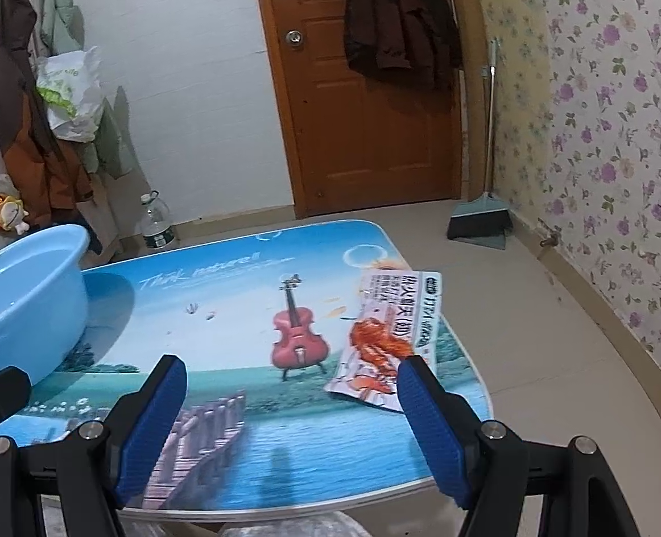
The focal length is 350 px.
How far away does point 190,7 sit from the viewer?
1142mm

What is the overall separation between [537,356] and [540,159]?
77.7 cm

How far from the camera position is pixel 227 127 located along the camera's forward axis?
1.492 m

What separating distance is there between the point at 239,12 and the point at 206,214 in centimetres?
103.9

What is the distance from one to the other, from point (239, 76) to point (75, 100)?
75.1 cm

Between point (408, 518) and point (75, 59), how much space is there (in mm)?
1725

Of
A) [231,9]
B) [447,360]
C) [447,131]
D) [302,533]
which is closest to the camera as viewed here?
[302,533]

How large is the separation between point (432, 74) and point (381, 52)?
254 millimetres

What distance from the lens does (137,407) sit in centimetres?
7.5

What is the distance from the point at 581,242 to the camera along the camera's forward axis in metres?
1.014

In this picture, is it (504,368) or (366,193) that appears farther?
(366,193)

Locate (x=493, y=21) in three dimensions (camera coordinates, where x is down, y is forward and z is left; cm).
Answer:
(-106.9, 112.5, -75.8)

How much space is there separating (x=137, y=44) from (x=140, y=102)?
11.65 inches

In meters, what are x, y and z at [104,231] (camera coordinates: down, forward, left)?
(-0.189, 1.503, 1.150)

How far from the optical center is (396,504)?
1.949 feet

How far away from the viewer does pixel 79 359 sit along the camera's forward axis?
27.1 cm

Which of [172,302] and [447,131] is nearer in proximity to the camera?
[172,302]

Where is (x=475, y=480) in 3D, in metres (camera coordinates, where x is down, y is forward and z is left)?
(0.046, 0.061, -0.033)

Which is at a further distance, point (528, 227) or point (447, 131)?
point (447, 131)

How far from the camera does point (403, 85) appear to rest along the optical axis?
146.7 centimetres

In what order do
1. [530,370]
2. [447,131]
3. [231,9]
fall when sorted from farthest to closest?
[447,131], [231,9], [530,370]

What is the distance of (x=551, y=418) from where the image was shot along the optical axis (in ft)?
2.310

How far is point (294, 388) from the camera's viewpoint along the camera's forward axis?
239mm
